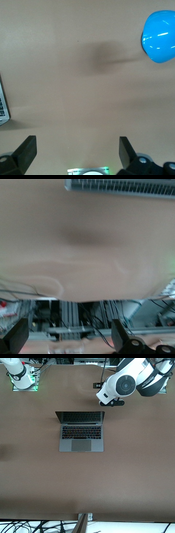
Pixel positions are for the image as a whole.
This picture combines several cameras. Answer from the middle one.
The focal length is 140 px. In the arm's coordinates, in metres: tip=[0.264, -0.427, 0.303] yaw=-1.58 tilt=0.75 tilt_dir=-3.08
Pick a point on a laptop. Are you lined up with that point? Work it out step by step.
Laptop: pixel (126, 186)
Where the gripper would land if it went straight down: (66, 204)
Gap right in the image ≈ 0.148 m
Gap up in the image ≈ 0.041 m
Image right, in the arm's axes = (cos(yaw), sin(yaw)) = (cos(-1.58), sin(-1.58)) = (-0.009, -1.000)
Image up, in the arm's axes = (-sin(yaw), cos(yaw)) = (1.000, -0.009)
Move = gap right × image right + gap up × image up = 0.148 × (-0.009, -1.000) + 0.041 × (1.000, -0.009) = (0.040, -0.148) m
Goal = tip + move = (0.264, -0.427) + (0.040, -0.148) = (0.304, -0.575) m
Length of the move = √(0.040² + (-0.148)²) = 0.153 m
Lined up (within 0.02 m)? 0.153 ≥ 0.02, so no
